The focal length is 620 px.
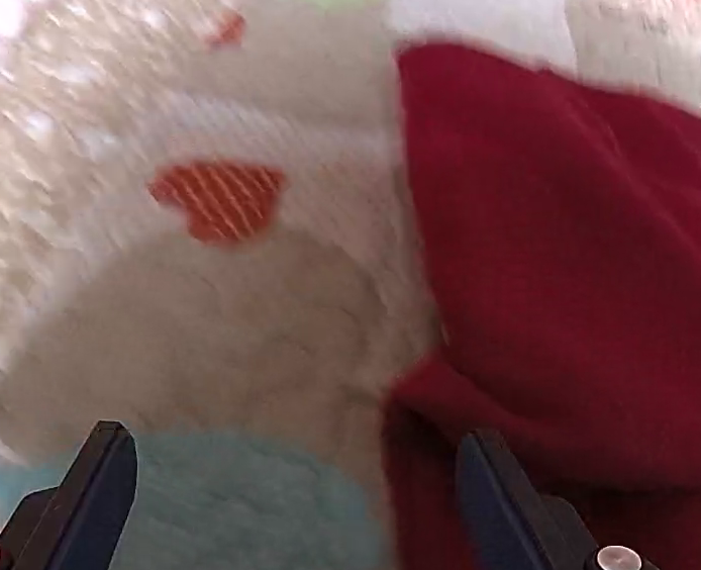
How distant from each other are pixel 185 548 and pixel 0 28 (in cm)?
24.5

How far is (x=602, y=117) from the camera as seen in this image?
0.234 metres

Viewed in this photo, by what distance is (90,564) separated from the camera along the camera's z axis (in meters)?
0.083

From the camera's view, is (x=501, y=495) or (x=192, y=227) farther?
(x=192, y=227)

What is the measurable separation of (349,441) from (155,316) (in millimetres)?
65

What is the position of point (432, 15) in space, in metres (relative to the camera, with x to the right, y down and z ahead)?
(0.044, -0.138, 0.297)

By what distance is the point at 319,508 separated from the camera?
0.145m

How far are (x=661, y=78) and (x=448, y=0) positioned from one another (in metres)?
0.128

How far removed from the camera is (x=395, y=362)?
0.573 feet

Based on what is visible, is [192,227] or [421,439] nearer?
[421,439]

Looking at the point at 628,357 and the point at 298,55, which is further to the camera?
the point at 298,55

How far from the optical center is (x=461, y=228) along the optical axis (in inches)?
7.14

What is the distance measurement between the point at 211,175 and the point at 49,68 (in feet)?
0.312

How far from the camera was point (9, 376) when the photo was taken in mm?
148

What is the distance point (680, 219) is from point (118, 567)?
0.216 metres

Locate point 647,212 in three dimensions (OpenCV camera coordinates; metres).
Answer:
(0.095, -0.023, 0.181)

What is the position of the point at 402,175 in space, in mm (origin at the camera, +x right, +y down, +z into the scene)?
(19, -40, 224)

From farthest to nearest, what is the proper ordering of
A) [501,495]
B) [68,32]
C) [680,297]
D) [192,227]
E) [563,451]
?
[68,32] → [192,227] → [680,297] → [563,451] → [501,495]

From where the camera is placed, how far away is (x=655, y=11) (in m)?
0.370

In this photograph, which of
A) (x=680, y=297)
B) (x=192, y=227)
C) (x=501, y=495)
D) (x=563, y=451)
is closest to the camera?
(x=501, y=495)

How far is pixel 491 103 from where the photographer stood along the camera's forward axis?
20.8 cm

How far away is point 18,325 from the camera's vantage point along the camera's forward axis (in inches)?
6.22

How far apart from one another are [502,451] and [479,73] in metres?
0.157
